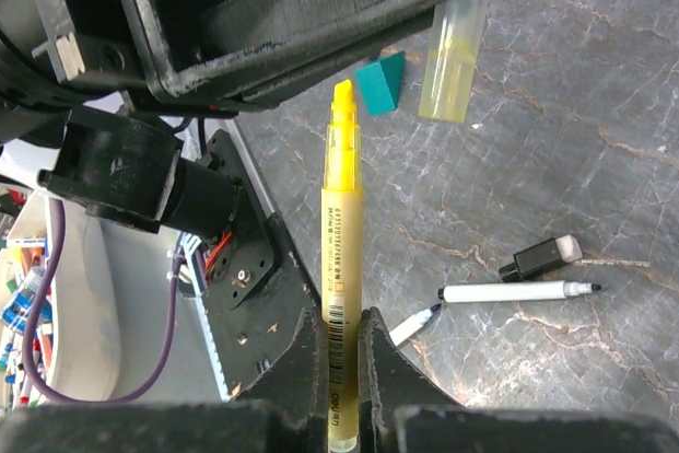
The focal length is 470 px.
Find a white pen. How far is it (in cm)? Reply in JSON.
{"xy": [546, 290], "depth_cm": 23.5}
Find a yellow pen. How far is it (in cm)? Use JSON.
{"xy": [342, 190], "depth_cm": 11.4}
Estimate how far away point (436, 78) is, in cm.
11.9
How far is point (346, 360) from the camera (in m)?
0.10
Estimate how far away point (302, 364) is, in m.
0.10
